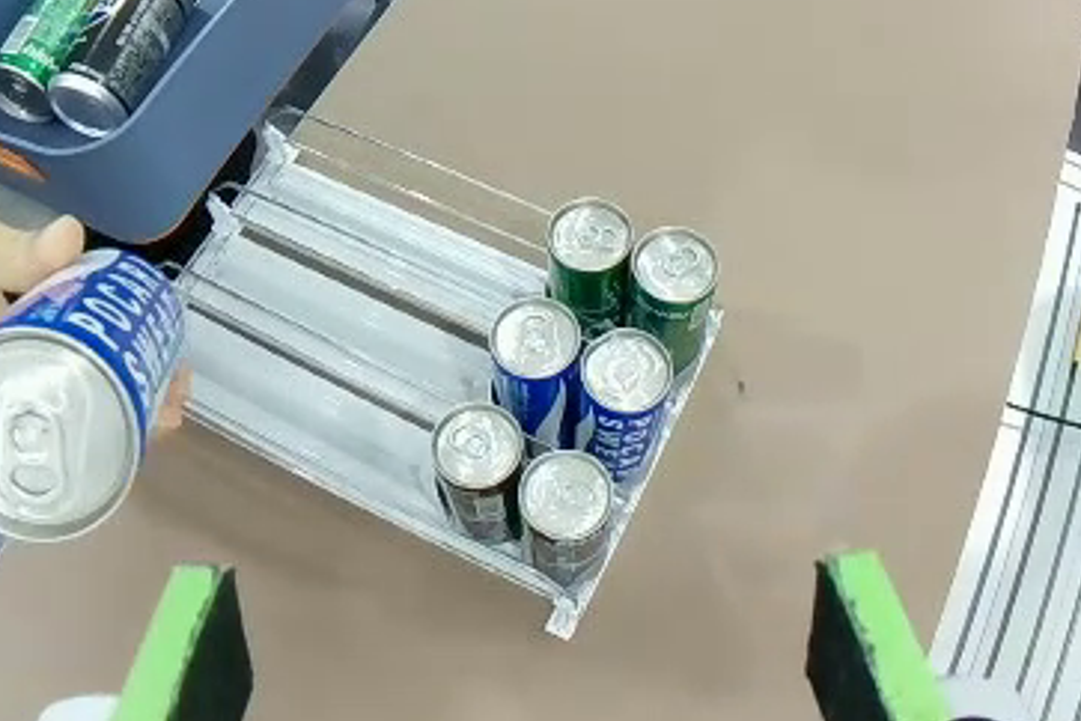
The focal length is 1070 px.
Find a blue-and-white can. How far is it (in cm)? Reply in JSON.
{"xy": [537, 335], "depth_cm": 60.3}
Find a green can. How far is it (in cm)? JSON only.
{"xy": [46, 31], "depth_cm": 55.3}
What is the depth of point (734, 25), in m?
0.91
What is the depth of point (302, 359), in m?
0.75
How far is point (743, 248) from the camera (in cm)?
79.6
